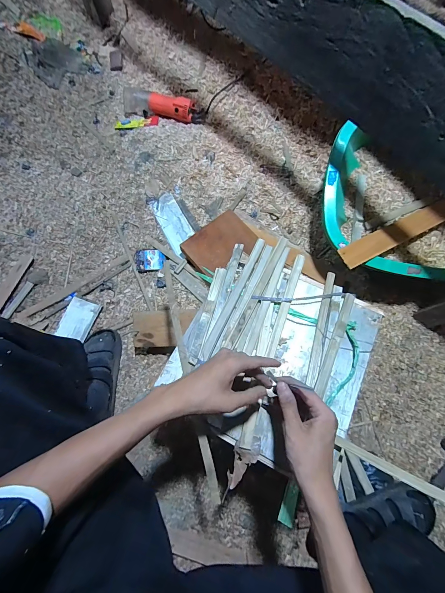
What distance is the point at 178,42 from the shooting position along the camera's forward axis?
1130mm

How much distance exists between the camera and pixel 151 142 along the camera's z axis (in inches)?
40.30

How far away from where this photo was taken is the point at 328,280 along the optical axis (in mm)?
546

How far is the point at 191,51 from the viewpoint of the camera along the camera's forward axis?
3.622 feet

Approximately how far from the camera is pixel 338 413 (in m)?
0.454

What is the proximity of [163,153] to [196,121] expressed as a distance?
0.650ft

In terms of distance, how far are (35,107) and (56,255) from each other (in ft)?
2.284

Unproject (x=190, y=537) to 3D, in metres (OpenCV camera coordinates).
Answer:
(-0.075, 0.560, 0.647)

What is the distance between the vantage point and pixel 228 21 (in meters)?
0.666

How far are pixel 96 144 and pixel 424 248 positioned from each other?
3.780ft

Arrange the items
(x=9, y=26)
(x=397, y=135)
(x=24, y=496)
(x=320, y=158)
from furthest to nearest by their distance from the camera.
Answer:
(x=9, y=26)
(x=320, y=158)
(x=397, y=135)
(x=24, y=496)

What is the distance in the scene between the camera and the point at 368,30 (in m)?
0.467

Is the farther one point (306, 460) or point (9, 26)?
point (9, 26)

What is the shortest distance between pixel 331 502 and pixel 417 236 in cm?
70.2

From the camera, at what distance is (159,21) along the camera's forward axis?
3.860 ft

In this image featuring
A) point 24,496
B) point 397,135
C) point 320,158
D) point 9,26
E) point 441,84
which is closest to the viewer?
point 24,496

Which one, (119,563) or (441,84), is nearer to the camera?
(119,563)

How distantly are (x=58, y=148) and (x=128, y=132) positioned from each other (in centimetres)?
26.7

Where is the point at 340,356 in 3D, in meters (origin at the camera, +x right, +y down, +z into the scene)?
(0.209, 0.107, 0.492)

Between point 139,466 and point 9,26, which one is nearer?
point 139,466

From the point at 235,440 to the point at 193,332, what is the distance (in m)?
0.192

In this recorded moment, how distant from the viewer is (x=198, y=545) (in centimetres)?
64.2

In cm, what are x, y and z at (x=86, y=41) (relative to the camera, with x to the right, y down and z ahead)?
(-61.0, -114.2, 124.9)
